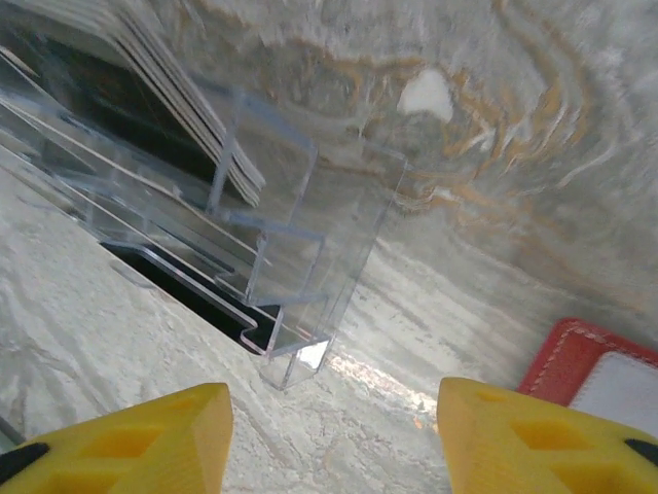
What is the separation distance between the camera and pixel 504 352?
144mm

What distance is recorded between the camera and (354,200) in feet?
0.545

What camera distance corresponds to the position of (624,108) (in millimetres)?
122

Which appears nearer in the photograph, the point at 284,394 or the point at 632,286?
the point at 632,286

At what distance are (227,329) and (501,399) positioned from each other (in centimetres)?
8.5

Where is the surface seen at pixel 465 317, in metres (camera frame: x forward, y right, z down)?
(0.149, 0.050, 0.026)

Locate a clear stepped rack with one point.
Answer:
[298, 258]

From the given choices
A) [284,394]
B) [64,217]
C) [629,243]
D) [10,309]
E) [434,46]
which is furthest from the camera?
[10,309]

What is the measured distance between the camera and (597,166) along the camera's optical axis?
0.127m

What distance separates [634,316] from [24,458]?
0.157 meters

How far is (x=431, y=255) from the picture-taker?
0.502 ft

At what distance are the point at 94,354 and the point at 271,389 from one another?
0.140m

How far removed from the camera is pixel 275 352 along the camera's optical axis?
5.11 inches

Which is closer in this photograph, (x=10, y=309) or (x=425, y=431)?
(x=425, y=431)

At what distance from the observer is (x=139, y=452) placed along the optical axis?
0.073 m

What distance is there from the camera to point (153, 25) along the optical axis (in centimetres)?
21.0

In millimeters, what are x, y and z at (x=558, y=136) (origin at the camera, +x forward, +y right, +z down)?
(131, 75, -36)

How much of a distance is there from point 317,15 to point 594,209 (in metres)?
0.130
